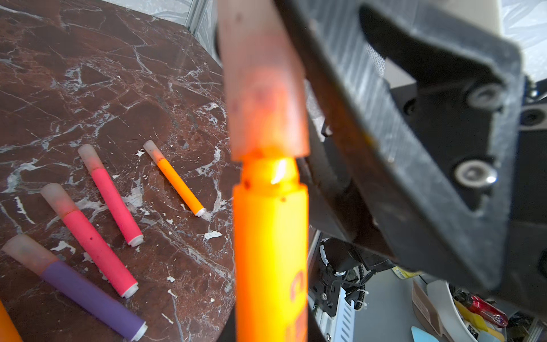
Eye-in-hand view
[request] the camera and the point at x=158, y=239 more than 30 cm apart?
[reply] no
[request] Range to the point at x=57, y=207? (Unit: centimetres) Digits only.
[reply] 19.1
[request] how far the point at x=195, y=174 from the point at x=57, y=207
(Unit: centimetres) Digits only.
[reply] 16.2
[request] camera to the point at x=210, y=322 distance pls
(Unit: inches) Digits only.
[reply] 8.7
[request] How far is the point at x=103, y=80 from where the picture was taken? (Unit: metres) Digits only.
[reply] 0.322
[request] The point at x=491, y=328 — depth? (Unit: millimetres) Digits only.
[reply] 522
